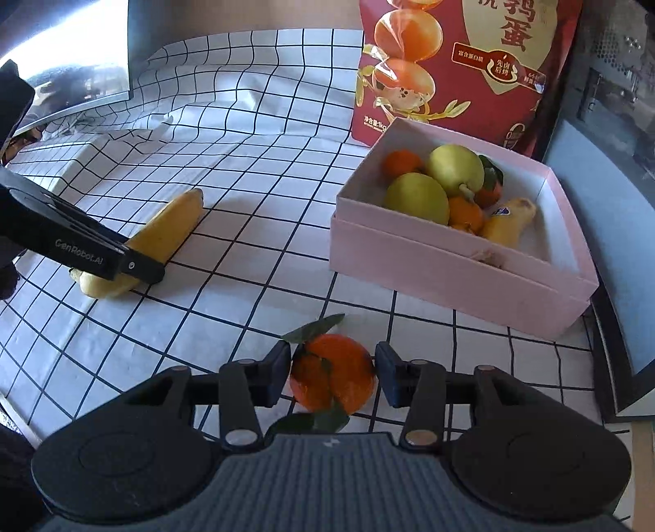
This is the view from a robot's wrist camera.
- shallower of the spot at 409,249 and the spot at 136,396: the spot at 136,396
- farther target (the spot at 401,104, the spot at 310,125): the spot at 310,125
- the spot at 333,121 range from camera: 41.1 centimeters
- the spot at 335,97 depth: 40.7 centimeters
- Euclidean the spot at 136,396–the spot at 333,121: 43.6 centimeters
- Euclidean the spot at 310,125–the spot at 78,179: 36.9 centimeters
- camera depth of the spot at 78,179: 32.3 centimeters
